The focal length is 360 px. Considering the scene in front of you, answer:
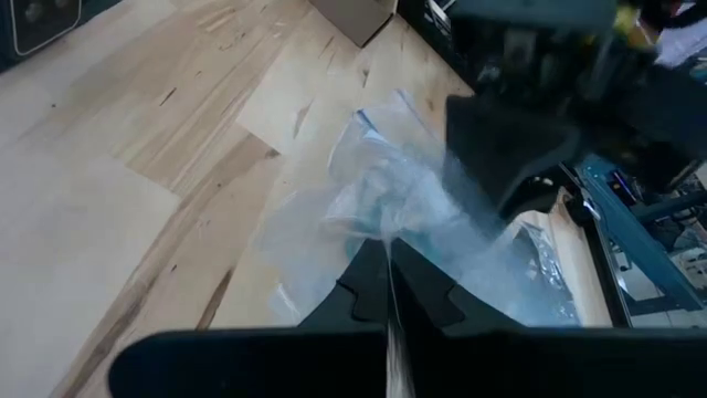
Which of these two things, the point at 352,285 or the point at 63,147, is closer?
the point at 352,285

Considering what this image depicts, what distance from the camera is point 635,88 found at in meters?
0.175

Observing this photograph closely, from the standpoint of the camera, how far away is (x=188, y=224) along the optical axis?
194 millimetres

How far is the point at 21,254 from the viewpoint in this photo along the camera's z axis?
144mm

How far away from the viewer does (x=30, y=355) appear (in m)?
0.134

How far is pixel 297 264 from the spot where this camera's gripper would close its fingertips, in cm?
13.0

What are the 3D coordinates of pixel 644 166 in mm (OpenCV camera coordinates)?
(152, -16, 185)

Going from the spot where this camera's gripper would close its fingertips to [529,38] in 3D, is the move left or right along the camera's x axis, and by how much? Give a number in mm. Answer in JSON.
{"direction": "right", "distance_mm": 58}

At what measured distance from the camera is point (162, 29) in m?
0.239

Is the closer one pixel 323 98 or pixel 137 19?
pixel 137 19

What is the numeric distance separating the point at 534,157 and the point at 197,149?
0.185m

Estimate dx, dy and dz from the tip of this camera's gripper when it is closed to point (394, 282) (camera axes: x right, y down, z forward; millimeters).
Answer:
(-1, 1, -25)

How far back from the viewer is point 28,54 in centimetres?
17.1

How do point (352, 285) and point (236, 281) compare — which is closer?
point (352, 285)

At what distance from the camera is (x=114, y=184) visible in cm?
17.8

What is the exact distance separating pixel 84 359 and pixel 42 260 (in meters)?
0.045

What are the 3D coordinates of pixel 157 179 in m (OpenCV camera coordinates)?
(-0.106, -0.010, 0.194)

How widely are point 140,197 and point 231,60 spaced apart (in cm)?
13.5

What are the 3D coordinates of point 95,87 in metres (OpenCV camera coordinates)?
(-0.139, -0.060, 0.193)

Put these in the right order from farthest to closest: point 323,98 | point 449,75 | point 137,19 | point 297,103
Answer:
point 449,75 > point 323,98 > point 297,103 > point 137,19

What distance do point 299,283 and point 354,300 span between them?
163mm

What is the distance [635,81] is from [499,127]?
7.4cm

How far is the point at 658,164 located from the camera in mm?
178

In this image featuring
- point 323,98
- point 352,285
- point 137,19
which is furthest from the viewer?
point 323,98

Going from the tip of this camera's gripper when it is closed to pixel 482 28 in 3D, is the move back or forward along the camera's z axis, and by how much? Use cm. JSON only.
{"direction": "forward", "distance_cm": 3.3}

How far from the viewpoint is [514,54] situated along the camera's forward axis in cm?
14.8

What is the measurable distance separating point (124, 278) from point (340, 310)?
5.69 inches
